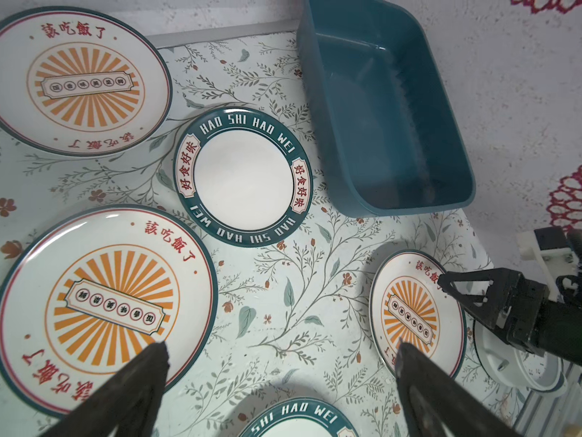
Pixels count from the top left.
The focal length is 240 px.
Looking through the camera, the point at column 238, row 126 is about 33 centimetres away.
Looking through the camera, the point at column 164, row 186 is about 28 centimetres away.
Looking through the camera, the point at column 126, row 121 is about 28 centimetres away.
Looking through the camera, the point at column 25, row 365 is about 19 centimetres away.
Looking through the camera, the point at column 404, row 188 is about 43 centimetres away.
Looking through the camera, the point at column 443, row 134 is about 43 centimetres away.
